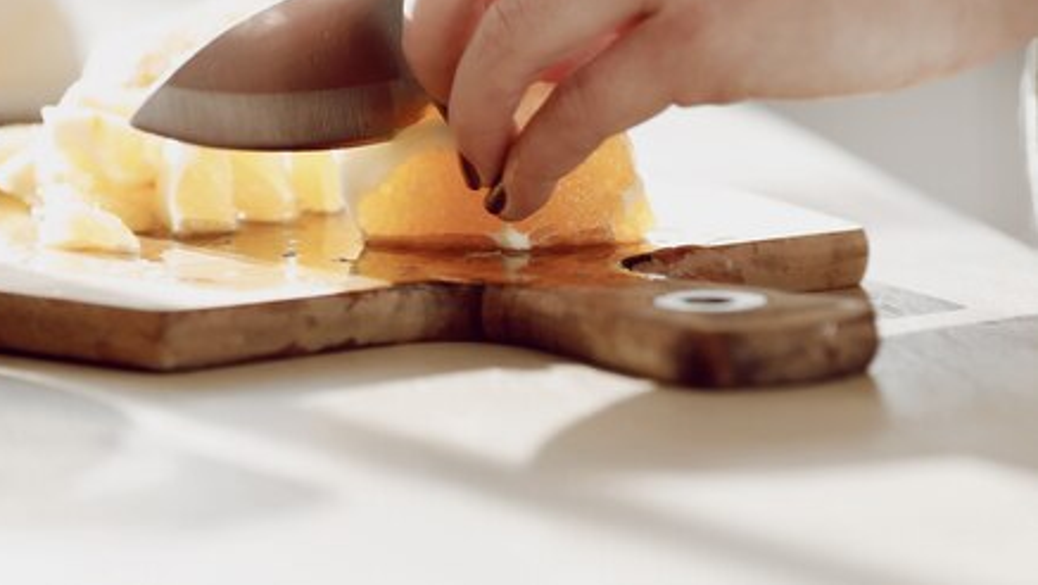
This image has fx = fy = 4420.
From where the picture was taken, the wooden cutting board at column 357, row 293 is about 982 mm away.
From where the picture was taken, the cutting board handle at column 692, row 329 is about 939 mm away.
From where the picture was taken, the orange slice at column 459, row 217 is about 1035 mm away.
